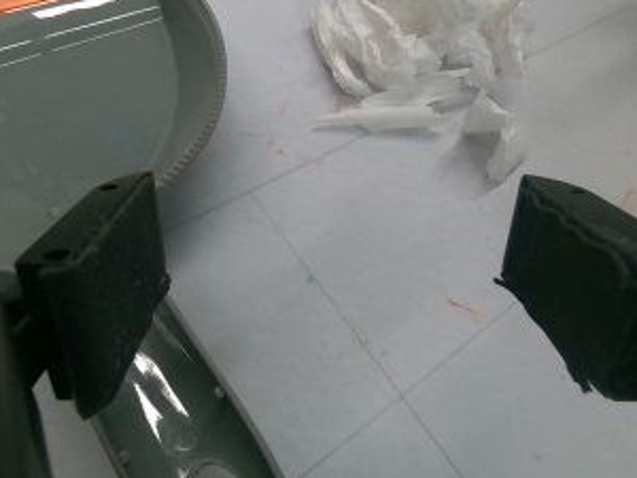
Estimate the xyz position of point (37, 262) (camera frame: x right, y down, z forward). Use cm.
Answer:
(-4.2, 0.3, 6.7)

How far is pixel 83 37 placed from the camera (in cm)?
19.8

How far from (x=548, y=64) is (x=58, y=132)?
23.8 cm

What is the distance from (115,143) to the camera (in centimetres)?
17.5

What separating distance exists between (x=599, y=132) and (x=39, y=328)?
0.248m

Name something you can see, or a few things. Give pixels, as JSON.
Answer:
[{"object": "handle", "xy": [177, 415]}]

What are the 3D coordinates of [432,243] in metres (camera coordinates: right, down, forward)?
(0.044, 0.002, 0.178)

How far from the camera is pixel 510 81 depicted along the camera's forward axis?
234 millimetres

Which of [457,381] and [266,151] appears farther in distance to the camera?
[266,151]

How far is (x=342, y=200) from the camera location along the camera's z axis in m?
0.181

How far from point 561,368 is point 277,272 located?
0.346 feet

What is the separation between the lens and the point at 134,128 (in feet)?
0.591

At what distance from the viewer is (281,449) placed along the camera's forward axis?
0.134m

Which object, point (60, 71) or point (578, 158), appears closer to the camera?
point (60, 71)

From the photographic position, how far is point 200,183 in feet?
0.568

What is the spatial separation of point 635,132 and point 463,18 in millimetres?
109

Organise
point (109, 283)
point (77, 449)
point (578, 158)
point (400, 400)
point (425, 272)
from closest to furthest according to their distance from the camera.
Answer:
point (109, 283) < point (77, 449) < point (400, 400) < point (425, 272) < point (578, 158)

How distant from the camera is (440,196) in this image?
7.50 inches
